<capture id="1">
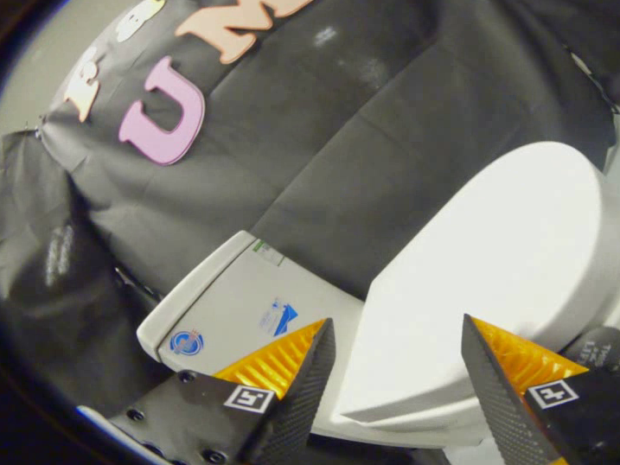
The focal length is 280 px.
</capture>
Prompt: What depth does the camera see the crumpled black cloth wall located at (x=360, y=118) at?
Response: 59.3cm.

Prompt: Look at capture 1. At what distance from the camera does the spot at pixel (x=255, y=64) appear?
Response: 58.1cm.

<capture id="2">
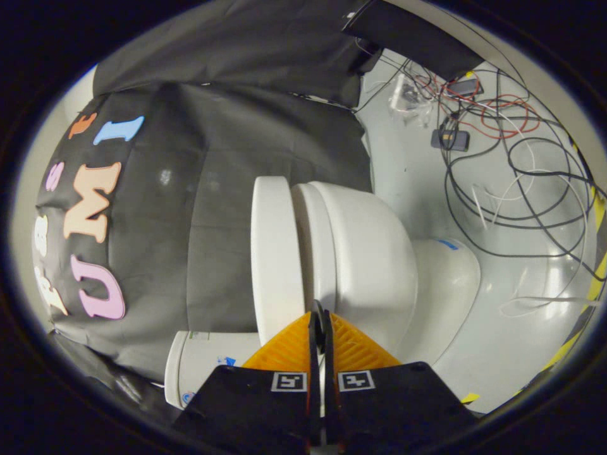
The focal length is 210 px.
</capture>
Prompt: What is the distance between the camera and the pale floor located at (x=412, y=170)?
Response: 44.6cm.

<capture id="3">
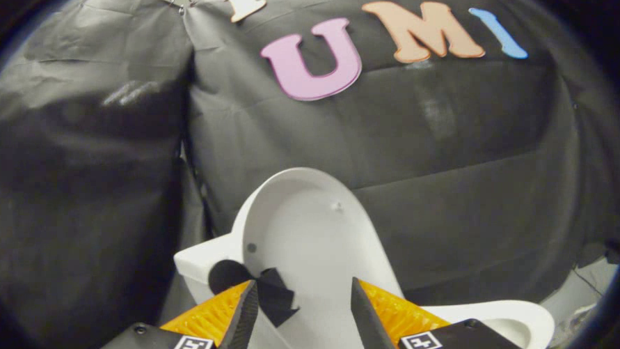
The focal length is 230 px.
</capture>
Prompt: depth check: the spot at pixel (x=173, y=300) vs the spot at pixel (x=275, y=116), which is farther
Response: The spot at pixel (x=275, y=116).

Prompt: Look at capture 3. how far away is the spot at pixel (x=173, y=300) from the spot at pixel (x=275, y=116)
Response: 66.8cm.

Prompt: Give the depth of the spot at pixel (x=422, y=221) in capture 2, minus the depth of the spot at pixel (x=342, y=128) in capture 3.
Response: -22.1cm.

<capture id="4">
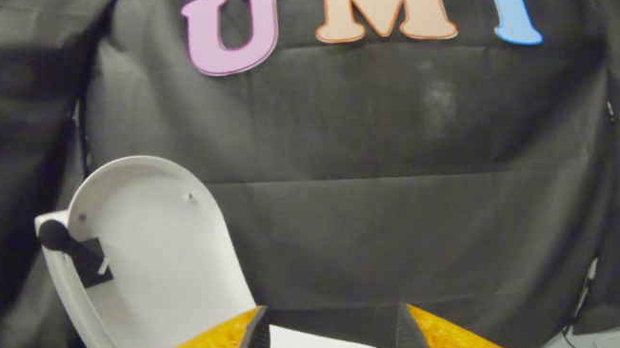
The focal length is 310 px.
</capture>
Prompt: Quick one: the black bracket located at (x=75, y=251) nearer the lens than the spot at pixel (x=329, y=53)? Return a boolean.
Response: True

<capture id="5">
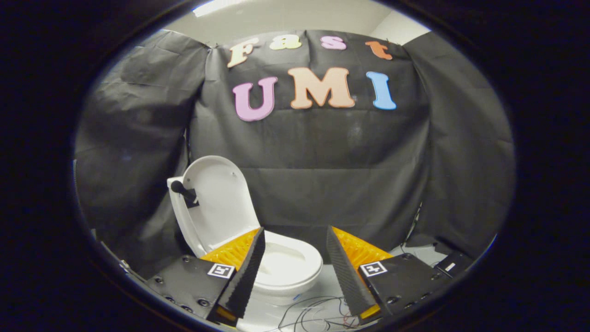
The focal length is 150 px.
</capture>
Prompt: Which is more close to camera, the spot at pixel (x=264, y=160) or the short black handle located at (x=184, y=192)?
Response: The short black handle located at (x=184, y=192).

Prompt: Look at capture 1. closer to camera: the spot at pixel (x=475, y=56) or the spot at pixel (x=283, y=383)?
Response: The spot at pixel (x=283, y=383).

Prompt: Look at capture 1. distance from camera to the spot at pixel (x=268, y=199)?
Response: 68.7cm.

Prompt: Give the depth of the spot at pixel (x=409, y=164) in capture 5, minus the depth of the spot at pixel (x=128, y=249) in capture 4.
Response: 28.5cm.

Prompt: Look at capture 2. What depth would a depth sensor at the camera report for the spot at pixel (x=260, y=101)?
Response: 71.2cm.

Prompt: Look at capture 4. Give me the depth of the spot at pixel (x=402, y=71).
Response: 64.2cm.

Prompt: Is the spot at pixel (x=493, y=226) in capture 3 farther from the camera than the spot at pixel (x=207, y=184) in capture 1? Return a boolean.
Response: False

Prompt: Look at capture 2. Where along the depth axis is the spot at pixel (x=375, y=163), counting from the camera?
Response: 62.6cm.

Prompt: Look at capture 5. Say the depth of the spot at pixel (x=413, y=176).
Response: 68.5cm.

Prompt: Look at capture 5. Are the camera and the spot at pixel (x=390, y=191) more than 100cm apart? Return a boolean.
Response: False

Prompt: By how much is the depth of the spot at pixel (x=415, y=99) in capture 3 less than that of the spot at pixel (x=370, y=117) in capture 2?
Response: 10.3cm.

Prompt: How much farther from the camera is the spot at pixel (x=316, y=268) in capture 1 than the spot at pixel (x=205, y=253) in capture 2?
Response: 9.2cm.

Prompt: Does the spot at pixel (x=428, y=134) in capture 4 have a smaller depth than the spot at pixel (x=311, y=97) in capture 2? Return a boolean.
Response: True

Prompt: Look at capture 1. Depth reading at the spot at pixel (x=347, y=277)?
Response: 69.6cm.

